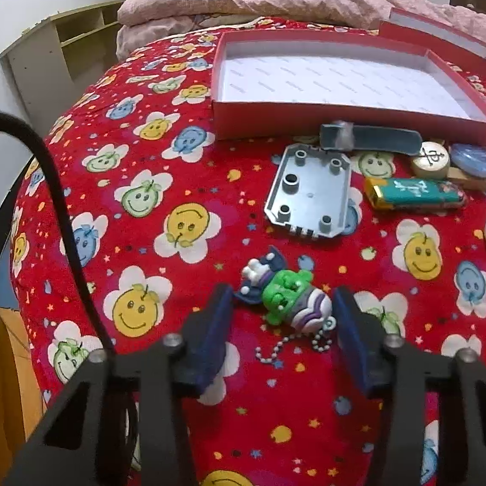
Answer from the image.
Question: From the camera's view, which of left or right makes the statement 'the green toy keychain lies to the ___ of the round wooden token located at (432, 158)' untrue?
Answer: right

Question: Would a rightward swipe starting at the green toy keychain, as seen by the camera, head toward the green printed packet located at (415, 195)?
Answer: yes

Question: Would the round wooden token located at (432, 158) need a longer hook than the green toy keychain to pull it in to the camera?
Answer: yes

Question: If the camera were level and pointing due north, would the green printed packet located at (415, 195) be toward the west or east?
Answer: east

